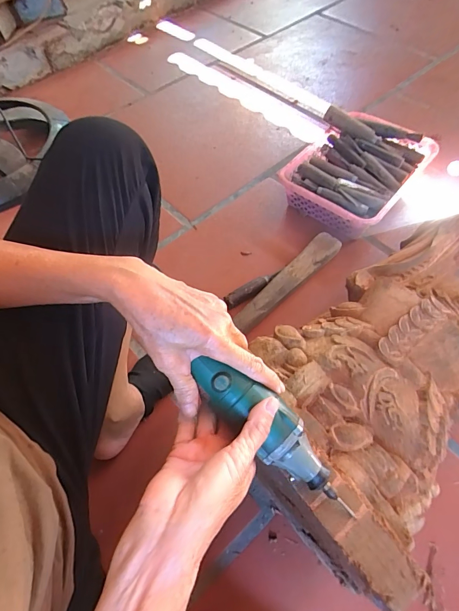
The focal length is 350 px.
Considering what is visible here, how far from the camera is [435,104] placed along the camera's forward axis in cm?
104.4

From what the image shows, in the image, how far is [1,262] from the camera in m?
0.300

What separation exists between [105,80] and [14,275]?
116.6 cm

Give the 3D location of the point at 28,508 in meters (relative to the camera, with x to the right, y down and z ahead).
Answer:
(-0.146, 0.147, 0.255)

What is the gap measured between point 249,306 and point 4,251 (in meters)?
0.410

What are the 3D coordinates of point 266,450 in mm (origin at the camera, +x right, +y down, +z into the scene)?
(32, 125, 302)

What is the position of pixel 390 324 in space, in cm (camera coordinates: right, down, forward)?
(20.3, 2.4, 44.4)

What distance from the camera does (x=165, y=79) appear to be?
3.745ft

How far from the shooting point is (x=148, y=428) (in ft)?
2.018

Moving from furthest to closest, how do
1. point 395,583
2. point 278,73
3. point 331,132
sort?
point 278,73 → point 331,132 → point 395,583

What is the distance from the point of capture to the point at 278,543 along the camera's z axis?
0.490 meters

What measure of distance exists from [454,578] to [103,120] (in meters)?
0.713

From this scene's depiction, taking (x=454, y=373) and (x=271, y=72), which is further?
(x=271, y=72)

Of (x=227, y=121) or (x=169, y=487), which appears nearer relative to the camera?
(x=169, y=487)

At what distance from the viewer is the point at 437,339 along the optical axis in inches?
16.72

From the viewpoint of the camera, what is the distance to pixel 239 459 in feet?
0.865

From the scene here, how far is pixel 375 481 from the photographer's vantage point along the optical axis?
344mm

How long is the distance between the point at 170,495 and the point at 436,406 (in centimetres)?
31.5

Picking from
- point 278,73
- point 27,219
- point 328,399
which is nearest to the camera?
point 27,219

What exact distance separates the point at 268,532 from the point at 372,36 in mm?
1523

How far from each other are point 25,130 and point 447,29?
1375 millimetres

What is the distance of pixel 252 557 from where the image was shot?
481 mm

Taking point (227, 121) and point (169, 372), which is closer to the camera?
point (169, 372)
